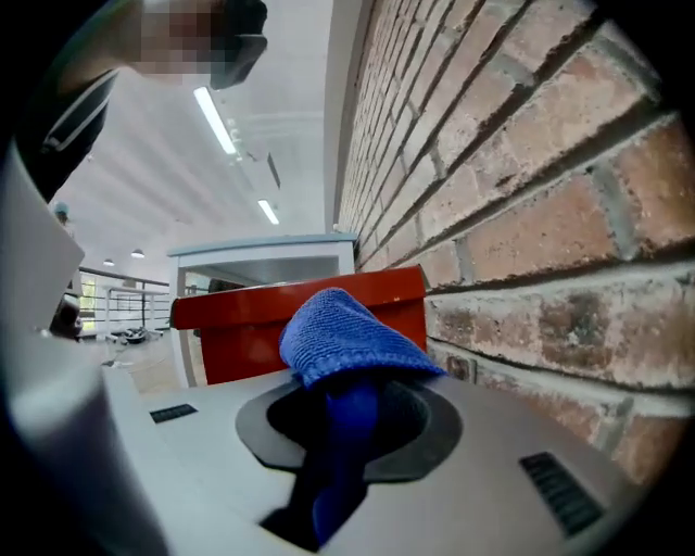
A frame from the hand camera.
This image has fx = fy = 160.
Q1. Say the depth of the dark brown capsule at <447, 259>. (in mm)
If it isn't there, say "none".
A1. none

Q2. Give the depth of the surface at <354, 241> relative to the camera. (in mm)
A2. ~603 millimeters

